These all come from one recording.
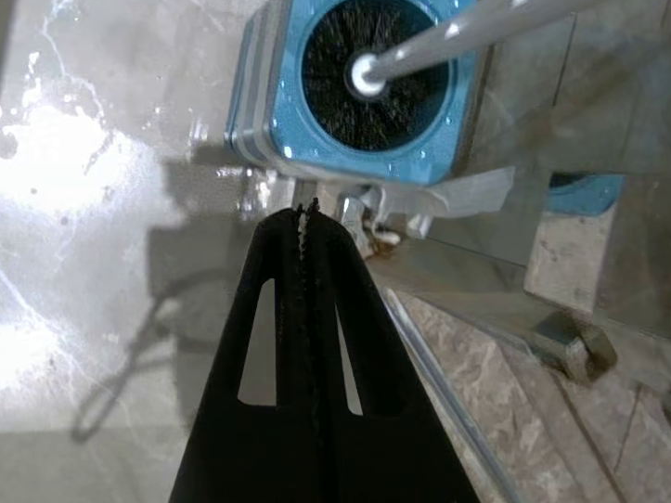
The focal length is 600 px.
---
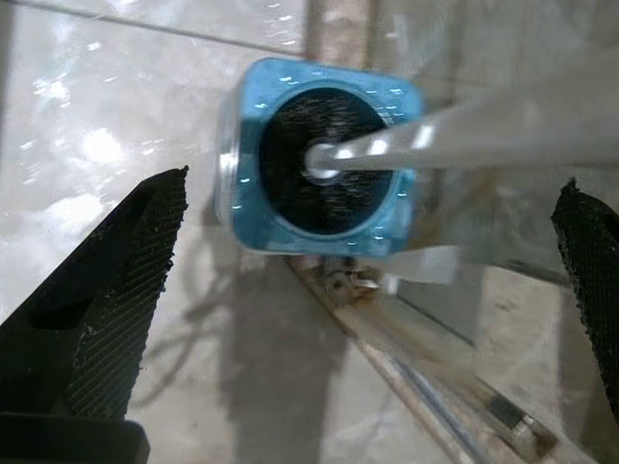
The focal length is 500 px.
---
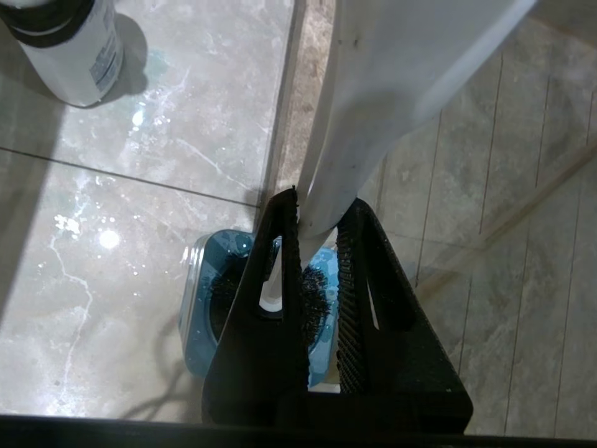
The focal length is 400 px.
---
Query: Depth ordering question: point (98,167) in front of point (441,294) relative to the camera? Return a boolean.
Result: true
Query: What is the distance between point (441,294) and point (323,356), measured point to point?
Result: 28.0 centimeters
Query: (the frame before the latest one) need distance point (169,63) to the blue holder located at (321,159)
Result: 20.3 centimeters
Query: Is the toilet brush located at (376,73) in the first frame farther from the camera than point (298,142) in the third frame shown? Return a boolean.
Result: false
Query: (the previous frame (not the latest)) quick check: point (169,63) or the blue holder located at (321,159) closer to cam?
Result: the blue holder located at (321,159)
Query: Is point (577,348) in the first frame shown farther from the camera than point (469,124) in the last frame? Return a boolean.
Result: false
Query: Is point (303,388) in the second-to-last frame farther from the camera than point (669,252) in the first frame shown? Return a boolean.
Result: true
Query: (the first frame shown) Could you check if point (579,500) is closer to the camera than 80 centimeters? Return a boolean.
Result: true
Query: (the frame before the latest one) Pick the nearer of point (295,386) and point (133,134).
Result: point (133,134)
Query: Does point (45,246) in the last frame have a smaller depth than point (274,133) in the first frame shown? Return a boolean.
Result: false
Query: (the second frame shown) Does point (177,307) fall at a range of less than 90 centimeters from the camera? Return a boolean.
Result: true
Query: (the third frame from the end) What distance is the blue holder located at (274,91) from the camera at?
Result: 30.0 centimeters
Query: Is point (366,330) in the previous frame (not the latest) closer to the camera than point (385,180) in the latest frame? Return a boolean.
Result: true
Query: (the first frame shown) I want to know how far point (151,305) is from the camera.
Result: 45.7 centimeters
